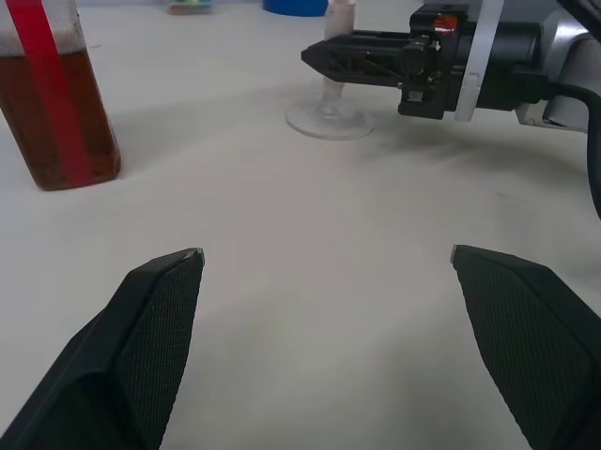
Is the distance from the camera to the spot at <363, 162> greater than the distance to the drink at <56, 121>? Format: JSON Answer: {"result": true}
